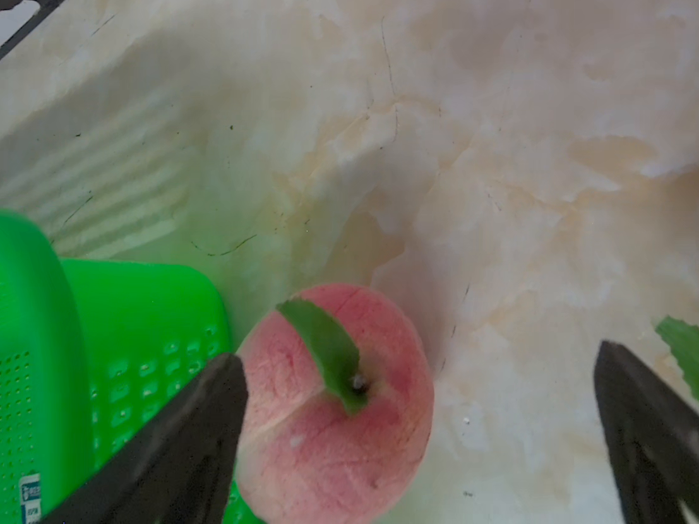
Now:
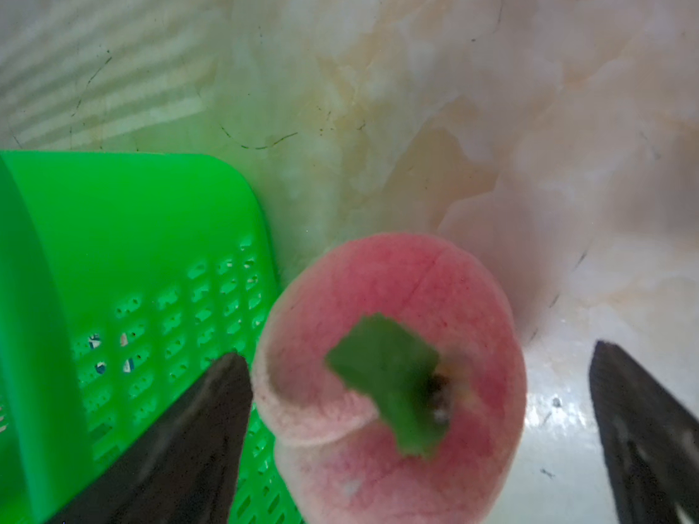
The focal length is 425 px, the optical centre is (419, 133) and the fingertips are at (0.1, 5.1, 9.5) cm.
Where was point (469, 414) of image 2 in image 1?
[383, 398]
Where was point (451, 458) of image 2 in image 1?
[369, 422]
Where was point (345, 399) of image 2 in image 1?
[291, 380]
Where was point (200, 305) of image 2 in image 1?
[172, 378]
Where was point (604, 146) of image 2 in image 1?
[469, 206]
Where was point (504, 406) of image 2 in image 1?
[409, 392]
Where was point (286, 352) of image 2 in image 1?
[251, 360]
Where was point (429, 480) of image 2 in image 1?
[353, 436]
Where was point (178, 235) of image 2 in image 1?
[158, 318]
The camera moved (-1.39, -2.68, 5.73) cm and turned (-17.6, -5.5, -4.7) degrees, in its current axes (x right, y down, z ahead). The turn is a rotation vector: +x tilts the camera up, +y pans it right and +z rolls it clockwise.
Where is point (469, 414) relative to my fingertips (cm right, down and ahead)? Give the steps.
Match in image 1: (383, 398)
Lens distortion: small
Corrected for the turn = (383, 398) rotated by (17.6, 5.5, 4.7) degrees = (412, 239)
Shift in y = 239 - 414 = -175 px
Pixels from centre = 239 - 133 = 106 px
Depth = (focal length * move down - pixels from centre * move ahead) / shift = (425 * (-2.68) - 106 * 5.73) / (-175) = (-1139 - 607.38) / (-175) = -1746.38 / (-175) = 10.0 cm
Right of the camera ≈ 1.2 cm
Down from the camera ≈ 6.2 cm
From the fingertips = (right, down, depth) - fingertips = (1.2, 6.2, 10.0) - (0.1, 5.1, 9.5) = (1.1, 1.1, 0.5) cm
Between the fingers? maybe
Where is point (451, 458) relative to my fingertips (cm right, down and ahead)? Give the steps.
Match in image 1: (369, 422)
Lens distortion: small
Corrected for the turn = (369, 422) rotated by (17.6, 5.5, 4.7) degrees = (399, 256)
Shift in y = 256 - 458 = -202 px
Pixels from centre = 256 - 133 = 123 px
Depth = (focal length * move down - pixels from centre * move ahead) / shift = (425 * (-2.68) - 123 * 5.73) / (-202) = (-1139 - 704.79) / (-202) = -1843.79 / (-202) = 9.1 cm
Right of the camera ≈ 0.7 cm
Down from the camera ≈ 6.5 cm
From the fingertips = (right, down, depth) - fingertips = (0.7, 6.5, 9.1) - (0.1, 5.1, 9.5) = (0.6, 1.4, -0.4) cm
Between the fingers? maybe
